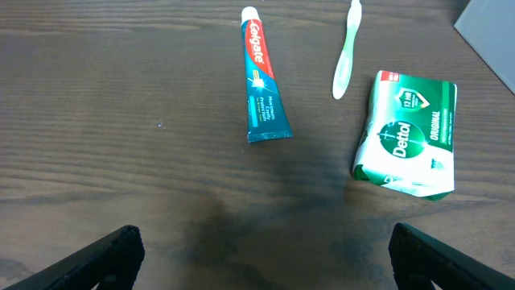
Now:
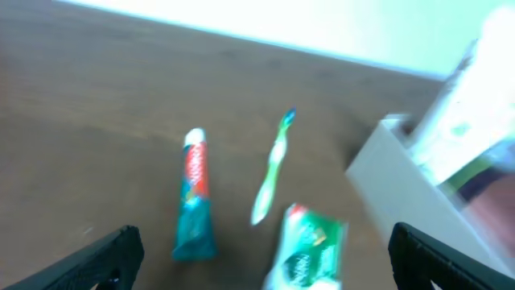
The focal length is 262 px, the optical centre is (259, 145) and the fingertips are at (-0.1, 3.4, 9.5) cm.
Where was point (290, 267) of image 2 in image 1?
[386, 138]
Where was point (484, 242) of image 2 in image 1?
out of view
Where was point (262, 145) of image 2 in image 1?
[334, 11]
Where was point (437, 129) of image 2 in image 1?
out of view
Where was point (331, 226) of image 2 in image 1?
[438, 90]
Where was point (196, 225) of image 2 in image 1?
[267, 105]
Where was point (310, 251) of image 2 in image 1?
[411, 119]
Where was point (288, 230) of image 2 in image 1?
[379, 99]
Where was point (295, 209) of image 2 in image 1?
[386, 74]
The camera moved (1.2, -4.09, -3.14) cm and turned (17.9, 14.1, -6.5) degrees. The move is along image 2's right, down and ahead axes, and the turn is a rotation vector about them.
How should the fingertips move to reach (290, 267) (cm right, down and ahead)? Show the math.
Match in image 1: (386, 138)
Lens distortion: small
With the camera's turn undone = (386, 138) rotated by (-17.9, -14.1, 6.5) degrees = (313, 230)
Disparity in y = 230 − 267 = -37 px
Pixels from centre = 230 − 145 = 85 px
Depth = (focal length × move down − pixels from centre × move ahead) / disparity = (262 × (-4.09) − 85 × (-3.14)) / (-37) = (-1071.58 − (-266.9)) / (-37) = -804.68 / (-37) = 21.7 cm
Right of the camera = (x − centre x) × depth / focal length = (290 − 259) × 21.7 / 262 = 2.6 cm
Down from the camera = (y − centre y) × depth / focal length = (267 − 145) × 21.7 / 262 = 10.1 cm
From the fingertips = (right, down, depth) − fingertips = (2.6, 10.1, 21.7) − (-0.1, 3.4, 9.5) = (2.7, 6.7, 12.2) cm
Would closing now pinch that exact spot? no
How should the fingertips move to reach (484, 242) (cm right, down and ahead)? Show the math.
Match in image 1: out of view, so can't triangulate
Depth ≈ 19.0 cm
Right of the camera ≈ 16.5 cm
Down from the camera ≈ 7.1 cm
From the fingertips = (right, down, depth) − fingertips = (16.5, 7.1, 19.0) − (-0.1, 3.4, 9.5) = (16.6, 3.7, 9.5) cm
Would closing now pinch that exact spot? no
